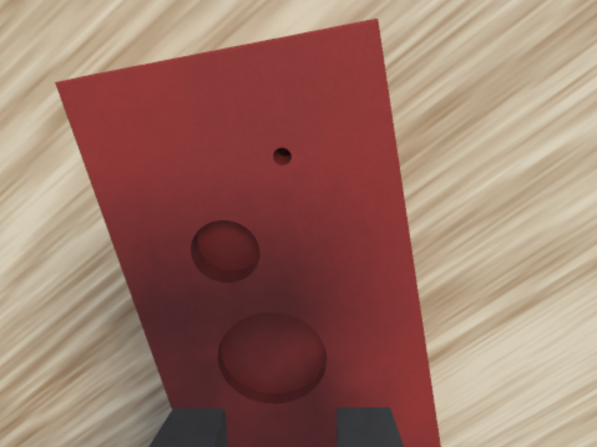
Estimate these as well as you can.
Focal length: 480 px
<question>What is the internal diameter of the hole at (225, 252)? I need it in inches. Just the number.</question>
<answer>0.6</answer>
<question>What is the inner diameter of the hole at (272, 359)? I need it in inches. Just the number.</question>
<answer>1.1</answer>
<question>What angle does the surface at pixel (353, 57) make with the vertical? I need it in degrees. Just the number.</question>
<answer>90</answer>
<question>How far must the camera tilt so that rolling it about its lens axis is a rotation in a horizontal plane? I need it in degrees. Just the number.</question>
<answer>23</answer>
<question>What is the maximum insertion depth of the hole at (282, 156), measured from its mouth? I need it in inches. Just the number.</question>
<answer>0.3</answer>
